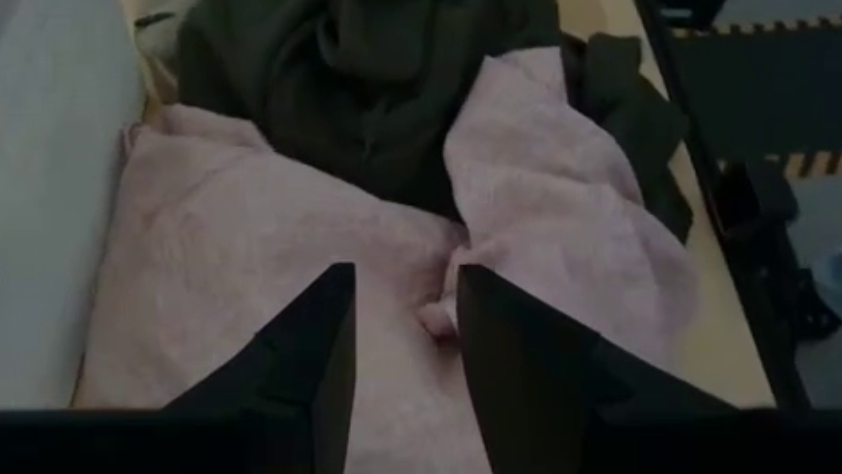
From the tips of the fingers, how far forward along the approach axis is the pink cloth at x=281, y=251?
19.2 cm.
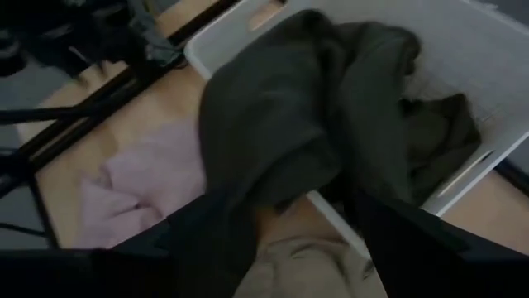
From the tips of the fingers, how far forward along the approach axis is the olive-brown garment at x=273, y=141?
14.5 cm.
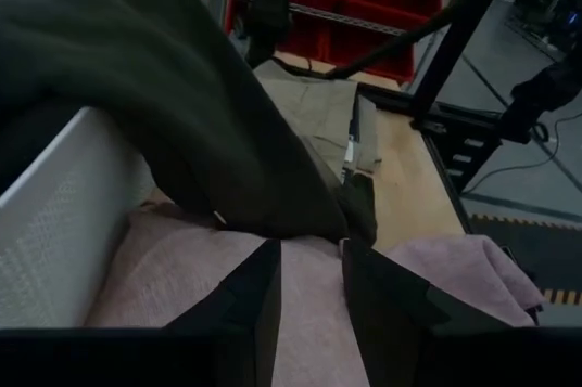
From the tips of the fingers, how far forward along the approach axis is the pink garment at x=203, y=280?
12.5 cm.
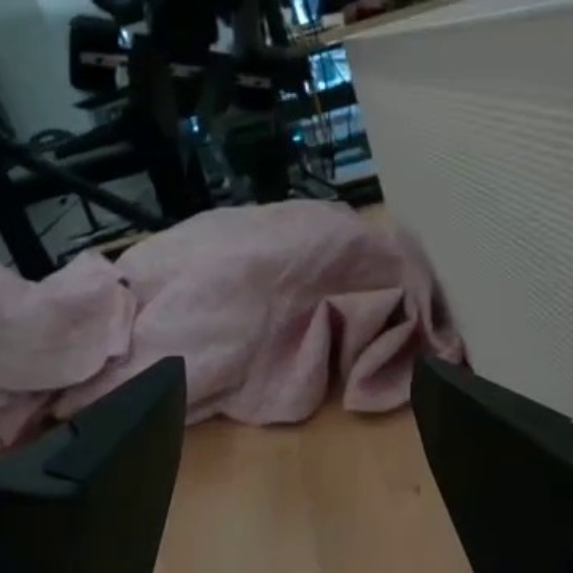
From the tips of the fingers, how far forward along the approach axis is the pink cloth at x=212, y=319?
24.4 cm.
